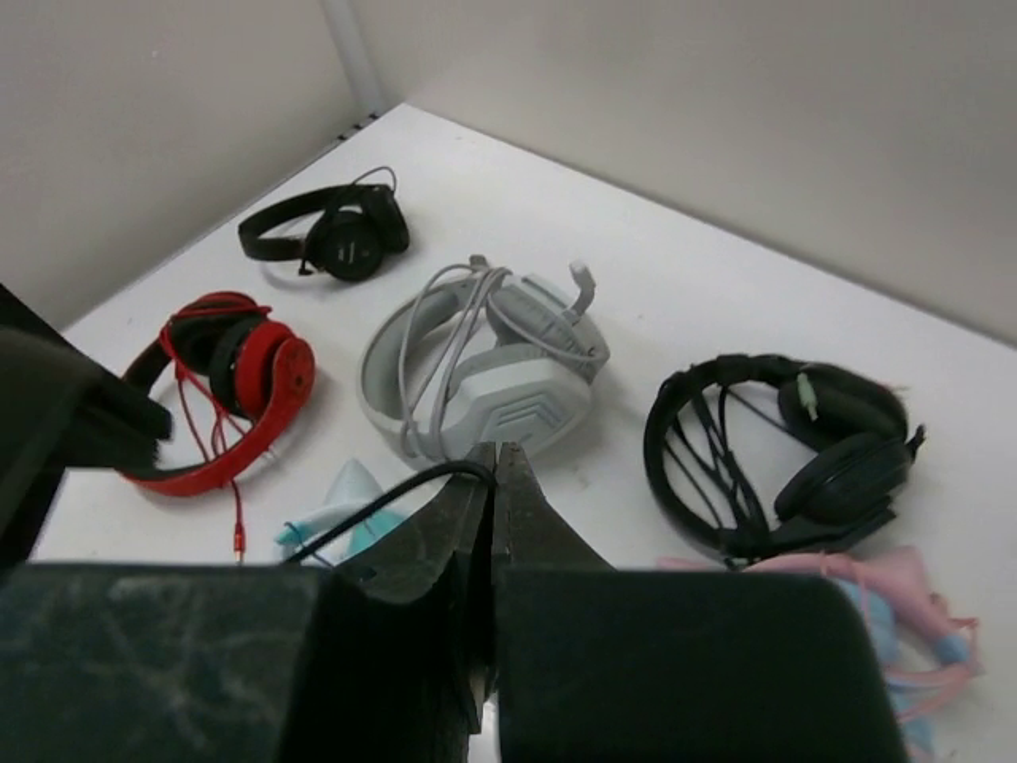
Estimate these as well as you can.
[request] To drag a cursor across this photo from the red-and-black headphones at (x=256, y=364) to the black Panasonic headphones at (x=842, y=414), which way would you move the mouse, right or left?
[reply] right
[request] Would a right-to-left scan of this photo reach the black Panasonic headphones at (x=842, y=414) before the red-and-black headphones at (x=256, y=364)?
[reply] yes
